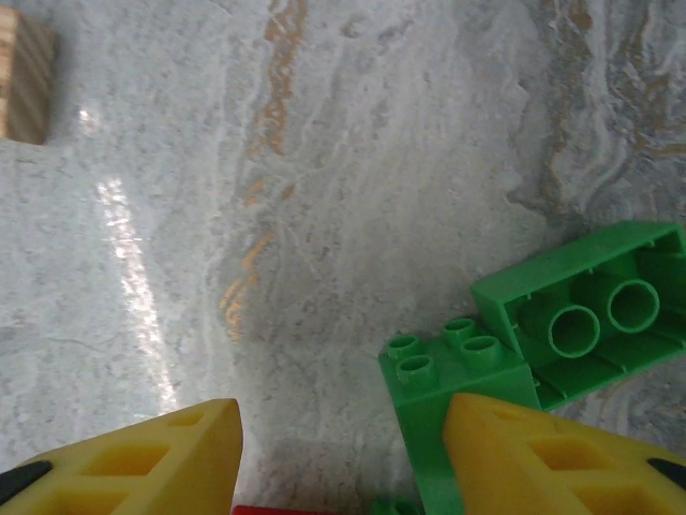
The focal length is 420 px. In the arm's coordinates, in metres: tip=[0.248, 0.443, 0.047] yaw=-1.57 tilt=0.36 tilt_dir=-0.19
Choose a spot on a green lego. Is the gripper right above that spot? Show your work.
Green lego: at (456, 370)
Going straight down, the gripper lands at: (341, 370)
Error right in the picture ≈ 0.026 m
Error up in the picture ≈ 0.007 m
Picture right, in the arm's axes = (cos(yaw), sin(yaw)) = (cos(-1.57), sin(-1.57)) = (0.001, -1.000)
Picture up, in the arm's axes = (-sin(yaw), cos(yaw)) = (1.000, 0.001)
Move = error right · picture right + error up · picture up = 0.026 · (0.001, -1.000) + 0.007 · (1.000, 0.001) = (0.007, -0.026) m
Target = tip + move = (0.248, 0.443) + (0.007, -0.026) = (0.255, 0.417) m
Distance to move = √(0.007² + (-0.026)²) = 0.027 m
Lined up (within 0.02 m)? 0.027 ≥ 0.02, so no
